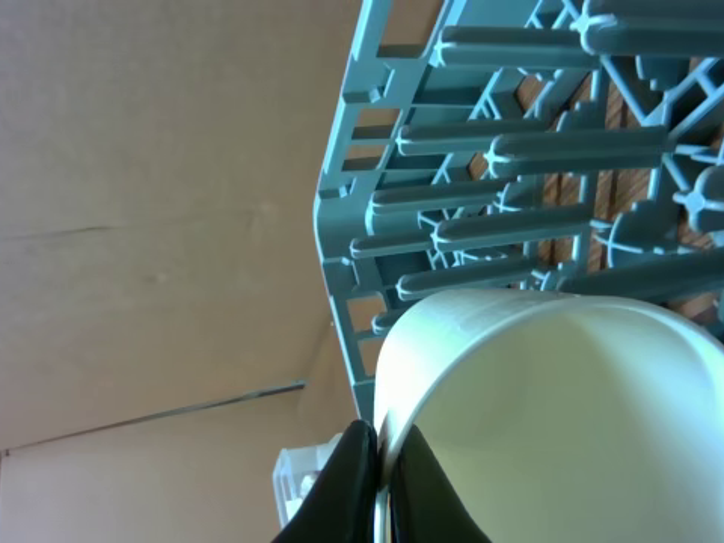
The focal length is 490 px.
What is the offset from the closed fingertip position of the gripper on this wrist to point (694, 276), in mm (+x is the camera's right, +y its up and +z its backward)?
(108, 33, -63)

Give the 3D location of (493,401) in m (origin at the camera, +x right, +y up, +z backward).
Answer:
(0.036, -0.036, -0.133)

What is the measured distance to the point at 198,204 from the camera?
17.78 inches

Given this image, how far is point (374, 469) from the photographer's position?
8.5 centimetres

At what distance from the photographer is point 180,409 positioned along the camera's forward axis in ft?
3.443

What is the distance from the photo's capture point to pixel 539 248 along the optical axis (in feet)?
0.925

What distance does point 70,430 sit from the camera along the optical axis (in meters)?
0.935

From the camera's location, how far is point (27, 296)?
0.505m

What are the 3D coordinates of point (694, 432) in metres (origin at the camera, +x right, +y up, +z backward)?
(0.070, -0.034, -0.099)

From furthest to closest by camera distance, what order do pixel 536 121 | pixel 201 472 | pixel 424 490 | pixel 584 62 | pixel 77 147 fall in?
pixel 201 472 → pixel 77 147 → pixel 536 121 → pixel 584 62 → pixel 424 490

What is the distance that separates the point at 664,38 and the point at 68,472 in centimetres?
125.0

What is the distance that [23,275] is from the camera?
0.472 metres

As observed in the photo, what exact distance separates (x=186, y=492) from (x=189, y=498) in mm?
15

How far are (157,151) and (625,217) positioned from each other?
0.333 m

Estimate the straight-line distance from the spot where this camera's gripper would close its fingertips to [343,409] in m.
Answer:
0.645

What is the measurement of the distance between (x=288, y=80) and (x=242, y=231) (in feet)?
0.638

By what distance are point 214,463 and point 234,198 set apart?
86.6 centimetres

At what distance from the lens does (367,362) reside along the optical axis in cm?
36.5

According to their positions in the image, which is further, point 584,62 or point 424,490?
point 584,62

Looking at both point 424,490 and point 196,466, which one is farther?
point 196,466

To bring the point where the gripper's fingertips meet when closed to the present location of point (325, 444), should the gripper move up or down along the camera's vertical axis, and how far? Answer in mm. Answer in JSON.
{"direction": "down", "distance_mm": 262}

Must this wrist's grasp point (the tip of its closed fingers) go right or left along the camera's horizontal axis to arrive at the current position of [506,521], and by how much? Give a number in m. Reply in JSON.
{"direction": "right", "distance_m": 0.034}

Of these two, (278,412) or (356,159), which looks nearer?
(356,159)

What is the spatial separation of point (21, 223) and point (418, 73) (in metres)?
0.349

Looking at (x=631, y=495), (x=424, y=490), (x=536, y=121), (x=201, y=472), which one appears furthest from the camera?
(x=201, y=472)

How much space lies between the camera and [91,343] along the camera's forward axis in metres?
0.636

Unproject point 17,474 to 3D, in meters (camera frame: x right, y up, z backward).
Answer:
(-0.701, -0.414, -1.021)
